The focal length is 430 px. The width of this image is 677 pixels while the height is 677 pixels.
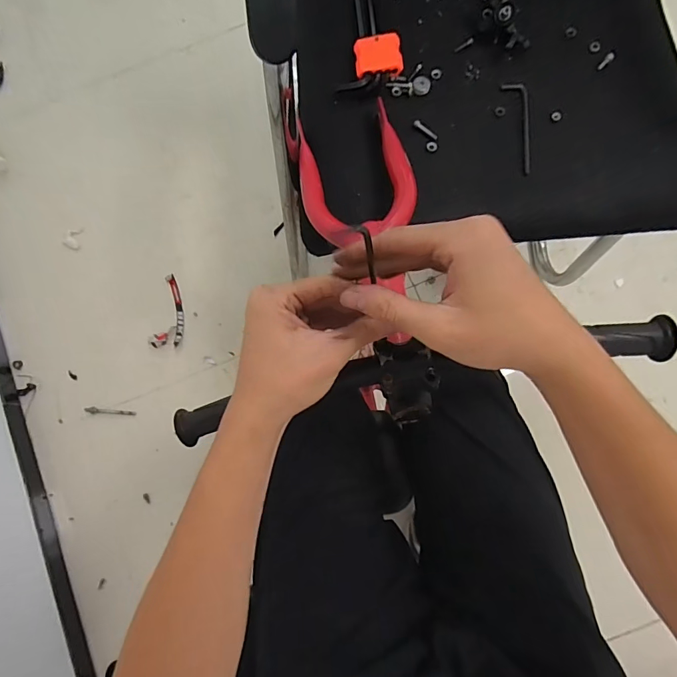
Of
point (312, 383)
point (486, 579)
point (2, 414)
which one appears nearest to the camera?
point (312, 383)

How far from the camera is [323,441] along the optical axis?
1.431 ft

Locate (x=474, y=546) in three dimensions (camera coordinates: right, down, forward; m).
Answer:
(0.129, 0.200, 0.412)

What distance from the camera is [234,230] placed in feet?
3.35

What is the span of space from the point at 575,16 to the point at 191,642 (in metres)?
0.77

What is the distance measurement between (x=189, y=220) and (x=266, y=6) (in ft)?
2.18

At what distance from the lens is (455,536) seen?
43.1 cm

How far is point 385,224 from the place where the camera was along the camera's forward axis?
451mm

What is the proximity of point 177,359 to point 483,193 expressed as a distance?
27.50 inches

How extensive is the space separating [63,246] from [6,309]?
0.20 metres

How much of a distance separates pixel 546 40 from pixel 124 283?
34.66 inches

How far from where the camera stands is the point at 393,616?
0.40 meters

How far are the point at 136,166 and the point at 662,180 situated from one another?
100.9 cm

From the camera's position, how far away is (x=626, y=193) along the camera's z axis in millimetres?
528

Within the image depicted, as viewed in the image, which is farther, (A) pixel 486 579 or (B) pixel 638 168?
(B) pixel 638 168

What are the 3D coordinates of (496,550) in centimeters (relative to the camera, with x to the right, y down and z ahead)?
(14.6, 20.0, 40.4)

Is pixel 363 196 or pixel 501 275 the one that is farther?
pixel 363 196

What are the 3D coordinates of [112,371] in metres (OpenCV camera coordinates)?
(-0.509, 0.074, 0.919)

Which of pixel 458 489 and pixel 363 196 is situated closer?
pixel 458 489

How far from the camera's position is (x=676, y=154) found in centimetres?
53.6

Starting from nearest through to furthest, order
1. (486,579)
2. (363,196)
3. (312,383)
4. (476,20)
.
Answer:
(312,383) < (486,579) < (363,196) < (476,20)

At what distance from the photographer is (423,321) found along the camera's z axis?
0.818ft

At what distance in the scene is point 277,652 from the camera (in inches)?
15.28
